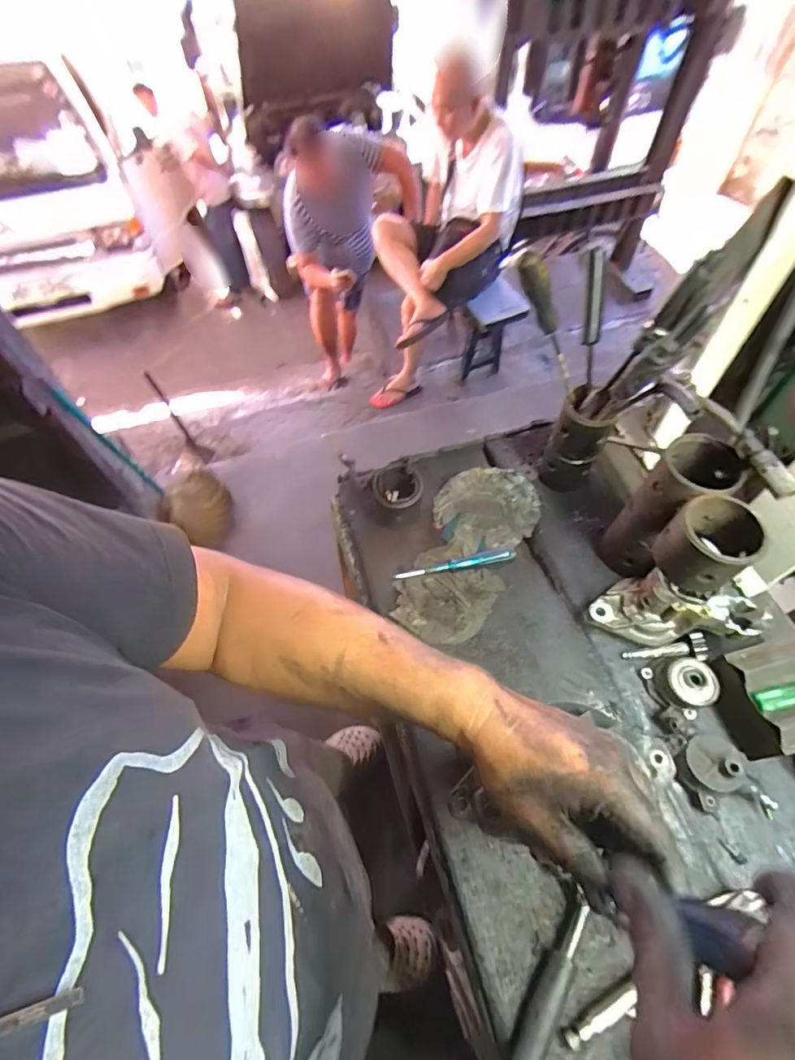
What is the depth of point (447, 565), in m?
0.750
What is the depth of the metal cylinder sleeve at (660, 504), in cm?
66.8
